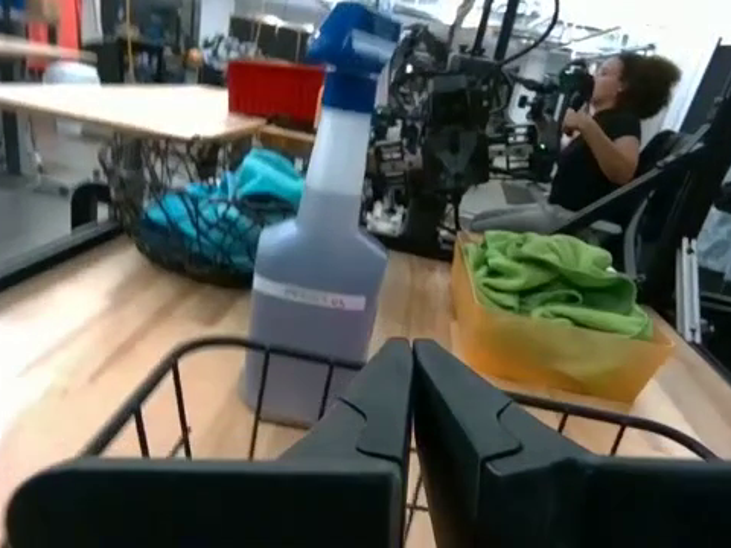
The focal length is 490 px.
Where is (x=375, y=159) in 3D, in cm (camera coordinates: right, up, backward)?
(1.2, 13.7, -59.1)

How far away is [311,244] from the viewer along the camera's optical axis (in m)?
0.31

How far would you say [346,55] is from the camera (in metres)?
0.28

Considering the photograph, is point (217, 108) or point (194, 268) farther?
point (217, 108)

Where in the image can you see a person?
(611, 122)

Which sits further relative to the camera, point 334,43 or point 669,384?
point 669,384

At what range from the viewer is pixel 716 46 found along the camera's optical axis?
4061mm

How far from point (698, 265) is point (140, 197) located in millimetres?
734

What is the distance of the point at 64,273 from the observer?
0.49 meters

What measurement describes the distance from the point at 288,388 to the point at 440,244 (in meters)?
0.47

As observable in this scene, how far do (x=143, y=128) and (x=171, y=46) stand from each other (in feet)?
12.57

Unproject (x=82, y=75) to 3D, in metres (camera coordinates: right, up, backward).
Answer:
(-2.158, 1.518, -3.767)

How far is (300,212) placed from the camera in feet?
1.05

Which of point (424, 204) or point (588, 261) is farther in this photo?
point (424, 204)

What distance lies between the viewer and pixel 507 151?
586mm

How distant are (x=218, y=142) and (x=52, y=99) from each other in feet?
1.86

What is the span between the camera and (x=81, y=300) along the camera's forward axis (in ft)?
1.49

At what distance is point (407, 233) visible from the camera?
0.77 meters
